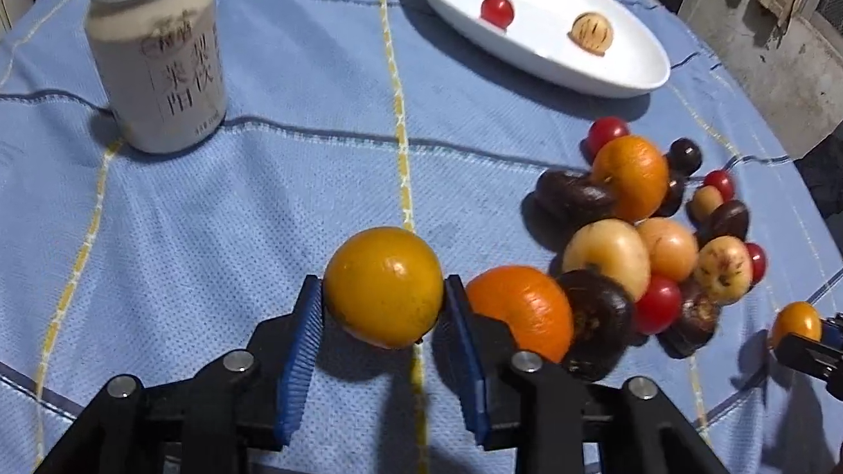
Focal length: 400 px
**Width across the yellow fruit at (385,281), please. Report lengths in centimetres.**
3cm

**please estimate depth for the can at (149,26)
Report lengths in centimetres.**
13cm

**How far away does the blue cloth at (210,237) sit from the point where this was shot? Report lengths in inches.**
6in

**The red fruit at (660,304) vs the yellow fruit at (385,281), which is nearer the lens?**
The yellow fruit

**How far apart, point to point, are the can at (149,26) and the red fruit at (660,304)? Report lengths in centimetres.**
25cm

